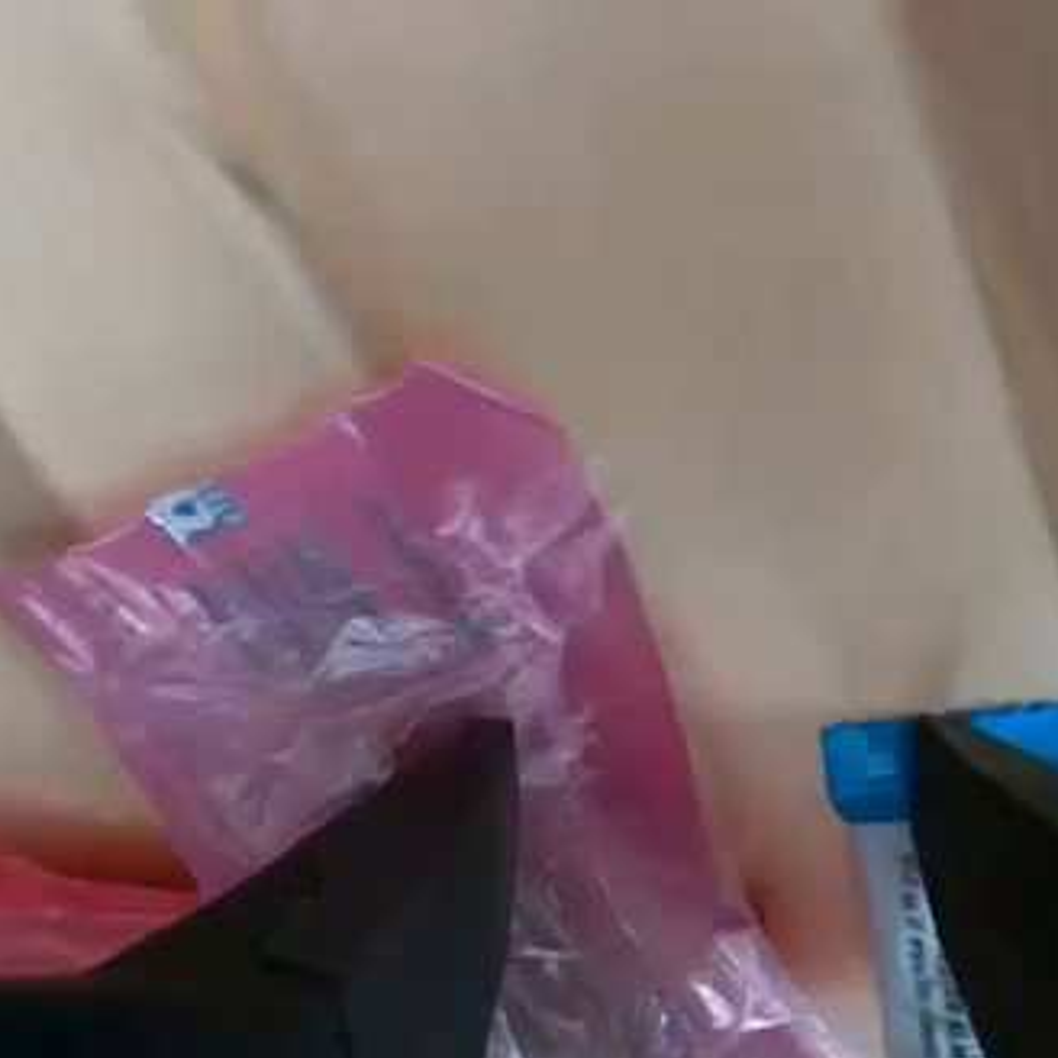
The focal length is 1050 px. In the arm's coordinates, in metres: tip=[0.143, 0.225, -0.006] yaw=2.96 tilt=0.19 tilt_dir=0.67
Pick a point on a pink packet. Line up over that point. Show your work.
Pink packet: at (369, 591)
Spot straight below the gripper: (732, 746)
Gap right in the picture ≈ -0.038 m
Gap up in the picture ≈ 0.016 m
Picture right, in the arm's axes = (cos(yaw), sin(yaw)) = (cos(2.96), sin(2.96)) = (-0.984, 0.181)
Picture up, in the arm's axes = (-sin(yaw), cos(yaw)) = (-0.181, -0.984)
Move = gap right * picture right + gap up * picture up = -0.038 * (-0.984, 0.181) + 0.016 * (-0.181, -0.984) = (0.034, -0.023) m
New position = tip + move = (0.143, 0.225) + (0.034, -0.023) = (0.177, 0.202) m
Length of the move = sqrt(0.034^2 + (-0.023)^2) = 0.041 m
Lined up before moving (within 0.02 m)? 0.041 >= 0.02, so no
